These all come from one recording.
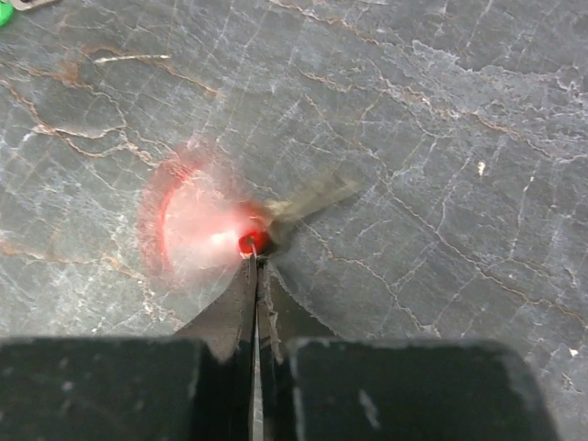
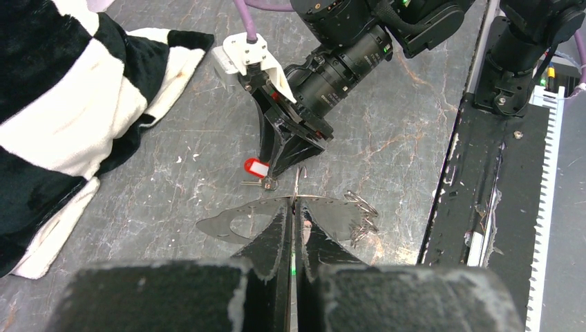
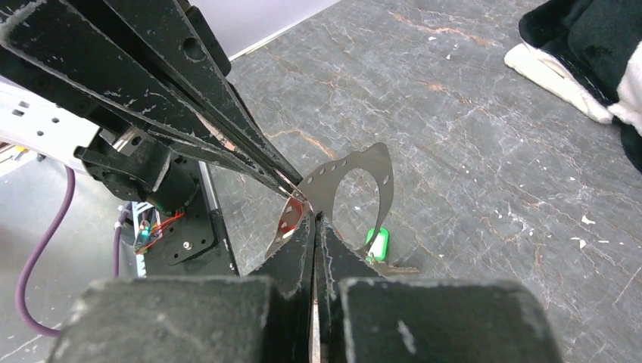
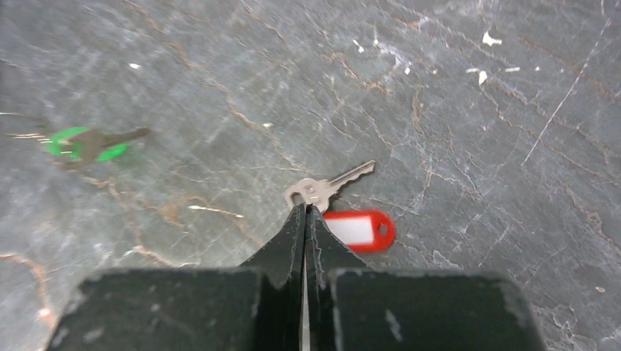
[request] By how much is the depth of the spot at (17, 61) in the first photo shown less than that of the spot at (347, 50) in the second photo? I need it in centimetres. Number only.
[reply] 12.3
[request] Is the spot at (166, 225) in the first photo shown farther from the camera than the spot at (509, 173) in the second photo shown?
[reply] no
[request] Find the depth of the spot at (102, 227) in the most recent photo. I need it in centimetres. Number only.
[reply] 18.9
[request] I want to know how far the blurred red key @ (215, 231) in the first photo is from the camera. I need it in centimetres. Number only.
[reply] 16.2
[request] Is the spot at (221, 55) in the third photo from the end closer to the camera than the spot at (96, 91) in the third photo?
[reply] no
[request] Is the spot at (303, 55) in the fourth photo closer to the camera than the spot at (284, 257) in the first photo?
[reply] no
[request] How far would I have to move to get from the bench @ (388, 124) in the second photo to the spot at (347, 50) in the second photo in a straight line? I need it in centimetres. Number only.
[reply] 17.5
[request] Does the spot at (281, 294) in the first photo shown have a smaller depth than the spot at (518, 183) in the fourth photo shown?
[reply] yes
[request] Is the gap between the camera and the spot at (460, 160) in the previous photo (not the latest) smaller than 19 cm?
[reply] no
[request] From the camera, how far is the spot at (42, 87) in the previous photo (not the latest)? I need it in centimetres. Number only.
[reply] 11.8
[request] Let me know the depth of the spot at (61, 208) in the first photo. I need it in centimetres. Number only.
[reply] 16.1
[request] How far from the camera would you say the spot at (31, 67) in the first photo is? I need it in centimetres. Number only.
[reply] 16.7
